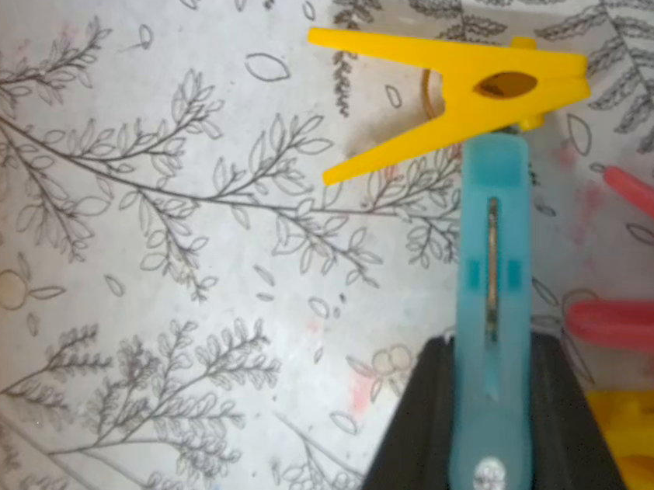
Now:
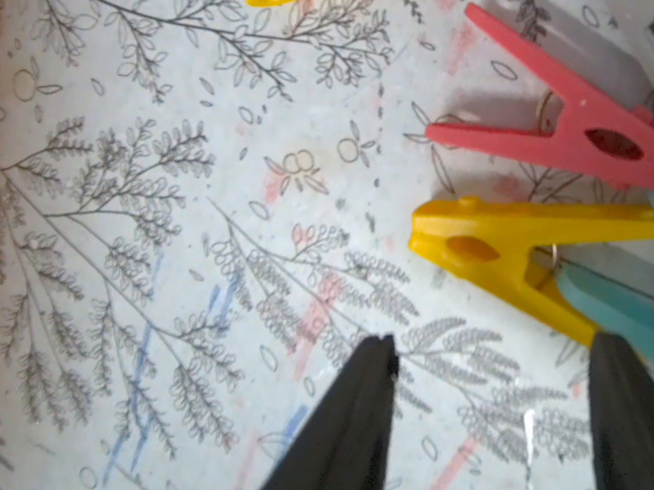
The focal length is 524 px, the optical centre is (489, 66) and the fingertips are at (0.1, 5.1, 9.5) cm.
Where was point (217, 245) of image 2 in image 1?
[290, 470]
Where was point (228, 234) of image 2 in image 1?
[305, 455]
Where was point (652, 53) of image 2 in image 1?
out of view
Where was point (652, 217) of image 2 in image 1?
out of view
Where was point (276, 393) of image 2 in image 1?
out of view
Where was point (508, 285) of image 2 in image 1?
out of view
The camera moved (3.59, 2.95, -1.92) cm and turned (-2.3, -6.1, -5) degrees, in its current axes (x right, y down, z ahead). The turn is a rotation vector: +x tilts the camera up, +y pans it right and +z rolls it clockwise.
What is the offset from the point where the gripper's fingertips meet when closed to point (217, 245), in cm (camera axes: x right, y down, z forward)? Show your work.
In image 1: (290, 470)
Lens distortion: small
Corrected for the turn = (290, 470) rotated by (2.3, 6.1, 5) degrees = (325, 409)
Parallax in y = 409 - 245 = 164 px
Pixels from centre = 409 - 66 = 343 px
Depth = (focal length * move down - pixels from centre * move ahead) / parallax = (524 * 2.95 - 343 * (-1.92)) / 164 = (1545.8 - (-658.56)) / 164 = 2204.36 / 164 = 13.4 cm
Right of the camera ≈ -6.9 cm
Down from the camera ≈ 4.3 cm
From the fingertips = (right, down, depth) - fingertips = (-6.9, 4.3, 13.4) - (0.1, 5.1, 9.5) = (-7.0, -0.8, 3.9) cm
Would the fingertips close on that exact spot? no
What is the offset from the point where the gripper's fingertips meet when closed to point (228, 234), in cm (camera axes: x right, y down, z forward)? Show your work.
In image 1: (305, 455)
Lens distortion: small
Corrected for the turn = (305, 455) rotated by (2.3, 6.1, 5) degrees = (340, 397)
Parallax in y = 397 - 234 = 163 px
Pixels from centre = 397 - 66 = 331 px
Depth = (focal length * move down - pixels from centre * move ahead) / parallax = (524 * 2.95 - 331 * (-1.92)) / 163 = (1545.8 - (-635.52)) / 163 = 2181.32 / 163 = 13.4 cm
Right of the camera ≈ -6.7 cm
Down from the camera ≈ 4.0 cm
From the fingertips = (right, down, depth) - fingertips = (-6.7, 4.0, 13.4) - (0.1, 5.1, 9.5) = (-6.8, -1.1, 3.9) cm
Would the fingertips close on that exact spot? no
